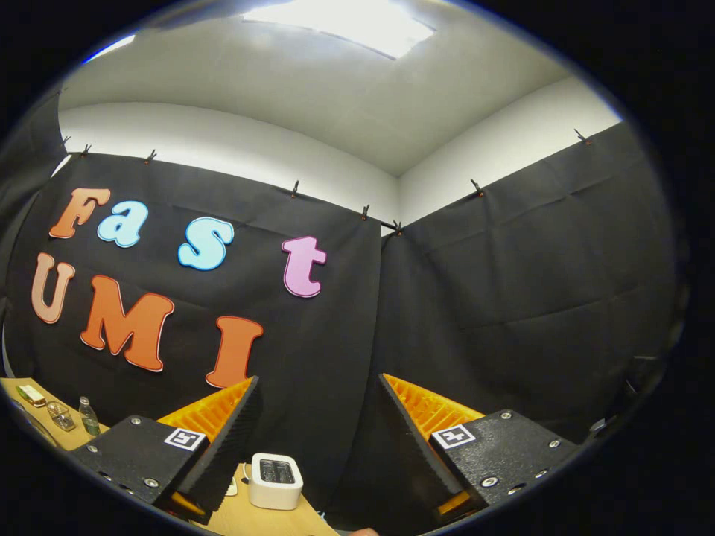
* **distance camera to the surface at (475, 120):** 134.1 cm
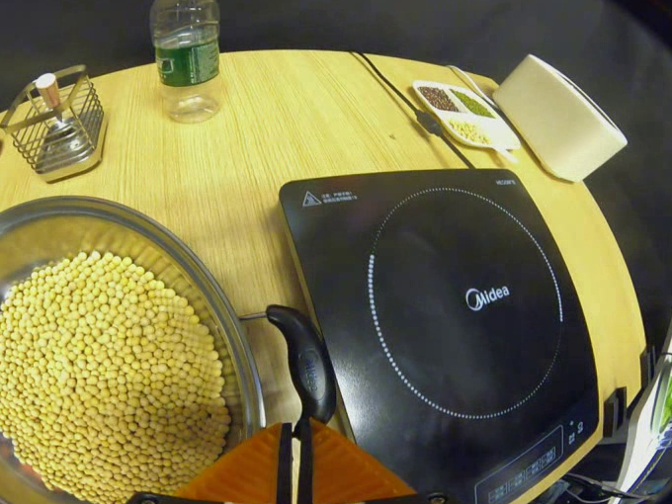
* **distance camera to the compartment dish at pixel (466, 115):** 33.9 cm
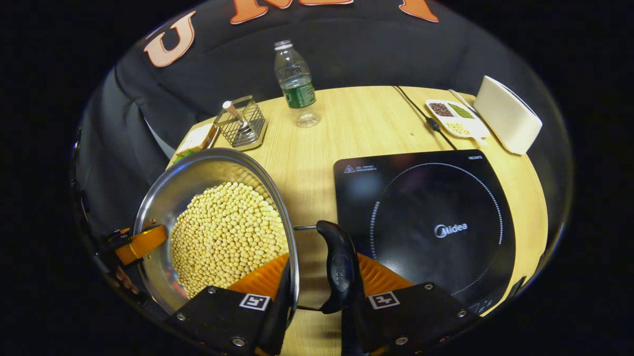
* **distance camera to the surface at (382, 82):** 44.0 cm
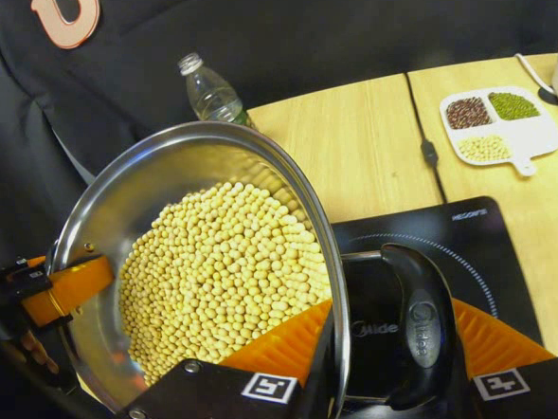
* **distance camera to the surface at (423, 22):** 41.4 cm
